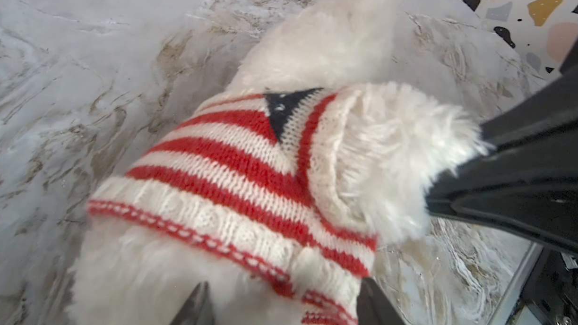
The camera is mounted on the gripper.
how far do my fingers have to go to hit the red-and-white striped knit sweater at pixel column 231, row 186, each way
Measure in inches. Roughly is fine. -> 1in left, then 1in up, then 1in forward.
